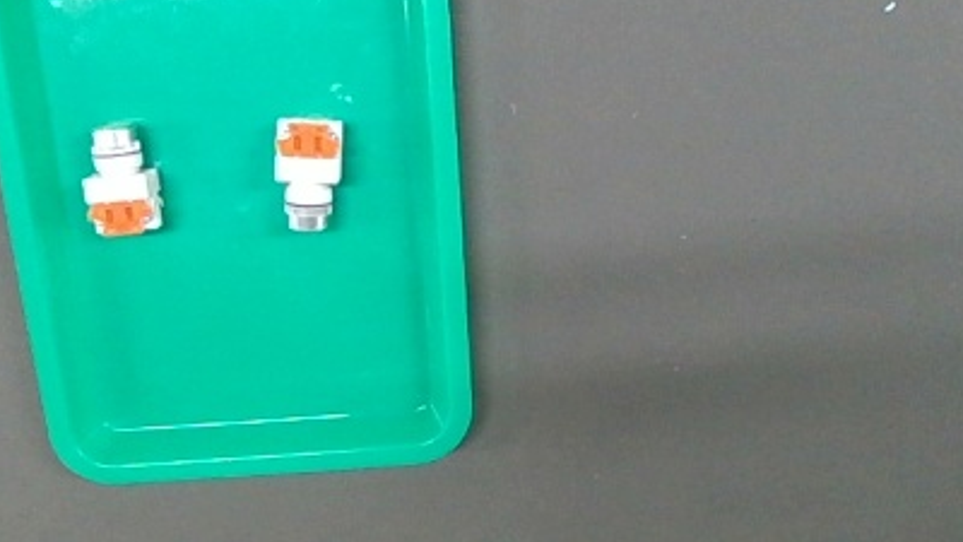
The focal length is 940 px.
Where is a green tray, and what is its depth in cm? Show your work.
Position in the image: (215, 345)
Endpoints: (9, 211), (458, 177)
Size in pixels = sqrt((458 - 9)^2 + (211 - 177)^2) = 450 px
Physical size: about 26.2 cm
Depth = focal length * physical size / size in pixels = 940 * 26.2 / 450 = 54.7 cm
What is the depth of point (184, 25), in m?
0.541
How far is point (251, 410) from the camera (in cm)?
60.4
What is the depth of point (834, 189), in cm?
57.0
